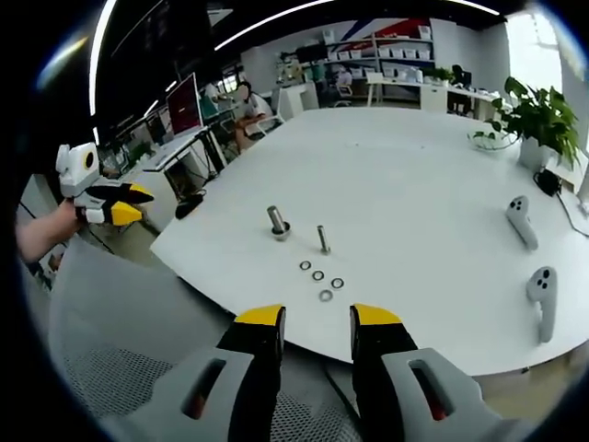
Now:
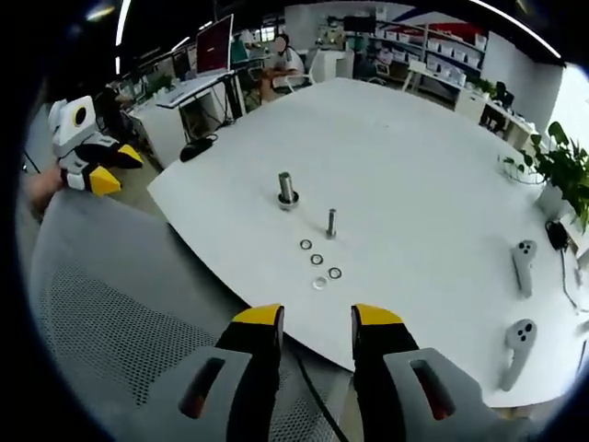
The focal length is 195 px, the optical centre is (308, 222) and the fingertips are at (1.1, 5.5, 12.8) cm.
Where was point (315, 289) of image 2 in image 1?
[322, 302]
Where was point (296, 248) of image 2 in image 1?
[297, 270]
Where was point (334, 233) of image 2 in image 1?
[328, 248]
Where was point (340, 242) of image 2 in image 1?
[336, 256]
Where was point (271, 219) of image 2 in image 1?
[268, 251]
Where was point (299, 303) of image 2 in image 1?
[308, 317]
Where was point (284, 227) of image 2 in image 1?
[282, 255]
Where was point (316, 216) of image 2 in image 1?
[309, 238]
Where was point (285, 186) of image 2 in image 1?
[275, 218]
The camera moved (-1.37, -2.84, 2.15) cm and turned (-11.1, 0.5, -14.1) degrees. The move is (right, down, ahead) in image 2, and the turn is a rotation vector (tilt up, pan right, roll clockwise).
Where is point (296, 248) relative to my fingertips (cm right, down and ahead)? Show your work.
Match in image 1: (297, 270)
Lens distortion: too large to triangulate
Estimated depth ≈ 29.4 cm
Right of the camera = (x − centre x) × depth / focal length = (296 − 308) × 29.4 / 195 = -1.8 cm
Down from the camera = (y − centre y) × depth / focal length = (248 − 222) × 29.4 / 195 = 3.9 cm
From the fingertips = (right, down, depth) − fingertips = (-1.8, 3.9, 29.4) − (1.1, 5.5, 12.8) = (-2.9, -1.6, 16.6) cm
Between the fingers? no
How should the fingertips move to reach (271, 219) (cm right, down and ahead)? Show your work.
Match in image 1: (268, 251)
Lens distortion: small
Without the rotation = (268, 251) rotated by (11.1, -0.5, 14.1) degrees = (265, 203)
Disparity in y = 203 − 219 = -16 px
Pixels from centre = 203 − 222 = -19 px
Depth = (focal length × move down − pixels from centre × move ahead) / disparity = (195 × (-2.84) − (-19) × 2.15) / (-16) = (-553.8 − (-40.85)) / (-16) = -512.95 / (-16) = 32.1 cm
Right of the camera = (x − centre x) × depth / focal length = (271 − 308) × 32.1 / 195 = -6.1 cm
Down from the camera = (y − centre y) × depth / focal length = (219 − 222) × 32.1 / 195 = -0.5 cm
From the fingertips = (right, down, depth) − fingertips = (-6.1, -0.5, 32.1) − (1.1, 5.5, 12.8) = (-7.2, -6.0, 19.3) cm
Between the fingers? no
